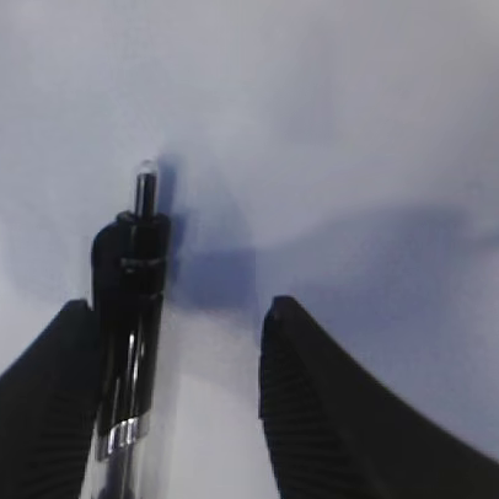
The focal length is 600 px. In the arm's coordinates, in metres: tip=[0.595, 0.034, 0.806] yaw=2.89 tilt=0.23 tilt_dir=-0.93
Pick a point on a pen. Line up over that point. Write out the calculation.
Pen: pixel (128, 373)
Spot straight below the gripper: (182, 293)
Gap right in the image ≈ -0.010 m
Gap up in the image ≈ -0.014 m
Image right, in the arm's axes = (cos(yaw), sin(yaw)) = (cos(2.89), sin(2.89)) = (-0.969, 0.249)
Image up, in the arm's axes = (-sin(yaw), cos(yaw)) = (-0.249, -0.969)
Move = gap right × image right + gap up × image up = -0.010 × (-0.969, 0.249) + (-0.014) × (-0.249, -0.969) = (0.013, 0.011) m
Goal = tip + move = (0.595, 0.034) + (0.013, 0.011) = (0.608, 0.045) m
Distance to move = √(0.013² + 0.011²) = 0.017 m
Lined up before moving (within 0.02 m)? 0.017 < 0.02, so yes
